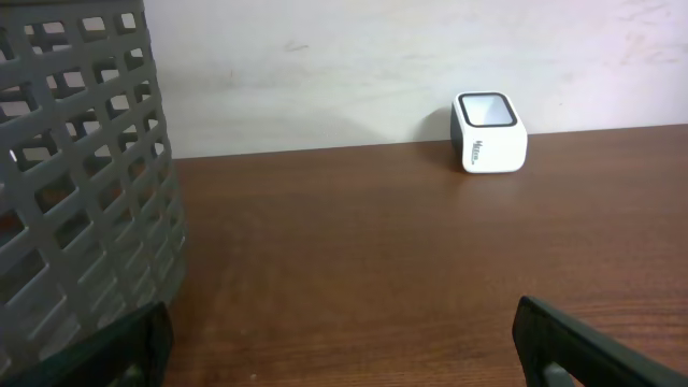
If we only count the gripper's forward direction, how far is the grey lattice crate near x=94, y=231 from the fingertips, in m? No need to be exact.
Roughly 0.11 m.
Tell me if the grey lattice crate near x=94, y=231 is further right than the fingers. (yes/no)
no
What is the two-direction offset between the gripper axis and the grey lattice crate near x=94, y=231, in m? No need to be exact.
Left: 0.16 m, down: 0.05 m.
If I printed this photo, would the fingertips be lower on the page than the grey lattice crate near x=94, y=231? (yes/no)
Yes.
